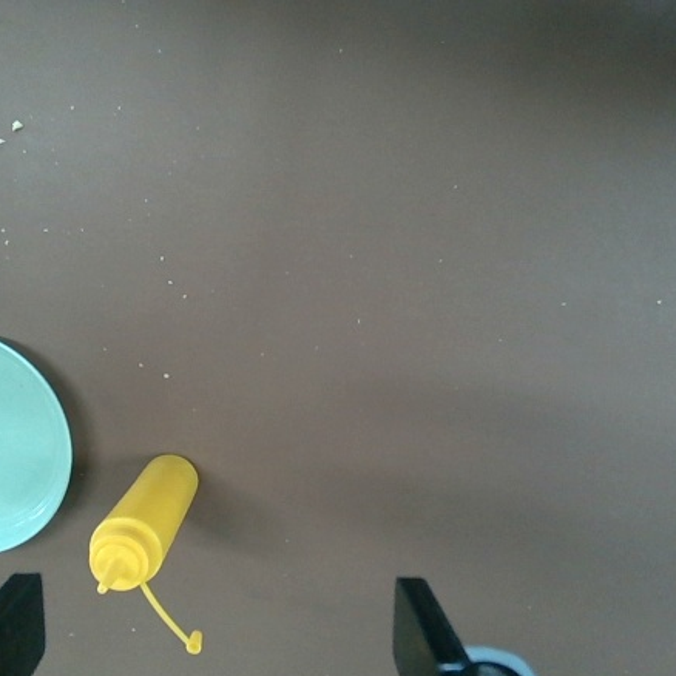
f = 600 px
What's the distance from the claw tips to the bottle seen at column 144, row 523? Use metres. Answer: about 0.236 metres
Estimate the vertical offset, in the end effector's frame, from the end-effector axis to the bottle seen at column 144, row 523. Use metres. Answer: down 0.064 metres
